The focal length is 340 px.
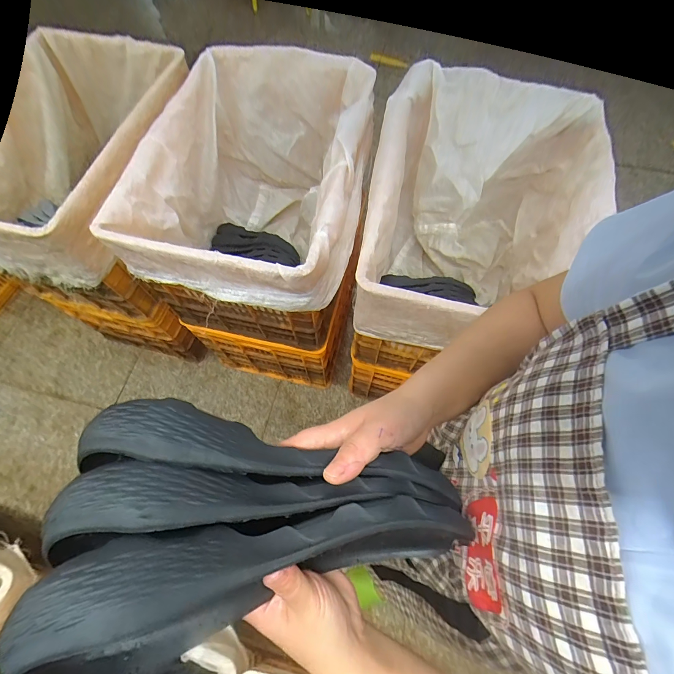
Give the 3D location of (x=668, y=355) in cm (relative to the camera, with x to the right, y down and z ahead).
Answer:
(16.6, 0.9, 17.2)

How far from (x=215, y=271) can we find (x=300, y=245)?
513 millimetres

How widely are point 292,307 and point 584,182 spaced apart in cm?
69.4

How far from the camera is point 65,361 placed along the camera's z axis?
1.49 metres

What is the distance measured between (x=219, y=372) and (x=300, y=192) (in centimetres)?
80.2

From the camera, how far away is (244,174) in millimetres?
1154

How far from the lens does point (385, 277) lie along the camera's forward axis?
38.60 inches

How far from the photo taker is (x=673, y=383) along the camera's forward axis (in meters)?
0.16

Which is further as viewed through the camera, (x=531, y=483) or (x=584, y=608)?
(x=531, y=483)

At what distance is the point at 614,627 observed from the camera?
149 mm

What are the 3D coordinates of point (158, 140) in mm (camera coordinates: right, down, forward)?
(-416, -458, 798)

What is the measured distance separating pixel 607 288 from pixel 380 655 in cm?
31.8

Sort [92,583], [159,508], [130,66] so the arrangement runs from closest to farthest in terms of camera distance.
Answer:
[92,583] < [159,508] < [130,66]

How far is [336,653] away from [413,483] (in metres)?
0.13

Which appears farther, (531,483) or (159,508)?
(531,483)

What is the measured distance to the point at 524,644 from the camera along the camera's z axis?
0.629 ft

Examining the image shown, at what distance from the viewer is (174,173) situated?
848 millimetres

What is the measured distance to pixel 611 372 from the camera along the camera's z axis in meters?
0.19

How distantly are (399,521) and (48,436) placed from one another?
1606 mm

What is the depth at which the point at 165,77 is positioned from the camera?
0.86 m

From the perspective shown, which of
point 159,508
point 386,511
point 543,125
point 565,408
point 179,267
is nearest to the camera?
point 159,508

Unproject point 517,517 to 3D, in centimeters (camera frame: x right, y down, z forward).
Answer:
(10.9, 10.9, 20.6)
